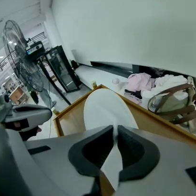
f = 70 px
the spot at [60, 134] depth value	251 mm
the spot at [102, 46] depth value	659 mm
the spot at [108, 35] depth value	513 mm
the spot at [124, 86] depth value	680 mm
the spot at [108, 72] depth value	1069 mm
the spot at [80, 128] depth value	259 mm
